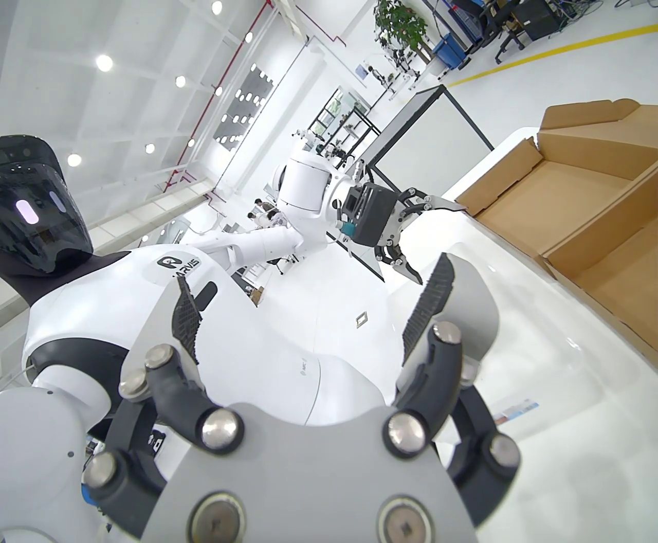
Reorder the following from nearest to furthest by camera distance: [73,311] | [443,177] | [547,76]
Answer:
[73,311] → [443,177] → [547,76]

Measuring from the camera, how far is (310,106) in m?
5.391

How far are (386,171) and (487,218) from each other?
0.509 meters

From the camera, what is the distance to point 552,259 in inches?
13.16

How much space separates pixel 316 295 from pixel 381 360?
1826 mm

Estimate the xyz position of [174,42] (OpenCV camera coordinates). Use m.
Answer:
(-2.381, -3.879, 4.038)

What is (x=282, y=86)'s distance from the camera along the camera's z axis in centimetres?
527.5

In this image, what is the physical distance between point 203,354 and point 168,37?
5768mm

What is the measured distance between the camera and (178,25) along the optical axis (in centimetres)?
385.8

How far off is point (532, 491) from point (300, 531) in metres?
0.378

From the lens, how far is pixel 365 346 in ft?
5.848

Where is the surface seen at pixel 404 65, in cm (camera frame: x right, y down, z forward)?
(171.8, -376.8, 438.3)

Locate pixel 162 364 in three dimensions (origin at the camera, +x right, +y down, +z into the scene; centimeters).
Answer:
(-4.6, 3.0, 7.5)

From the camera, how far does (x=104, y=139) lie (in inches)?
167.76

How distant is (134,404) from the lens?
0.244 ft

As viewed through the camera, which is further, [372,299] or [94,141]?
[94,141]

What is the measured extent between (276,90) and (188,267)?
6268 mm

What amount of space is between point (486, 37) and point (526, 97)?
2.225 meters

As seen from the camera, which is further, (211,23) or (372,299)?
(211,23)

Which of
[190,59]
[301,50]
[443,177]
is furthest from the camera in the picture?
[301,50]

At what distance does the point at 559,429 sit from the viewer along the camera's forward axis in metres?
0.258

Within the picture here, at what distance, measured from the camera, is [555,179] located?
1.549 feet

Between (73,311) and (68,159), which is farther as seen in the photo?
(68,159)
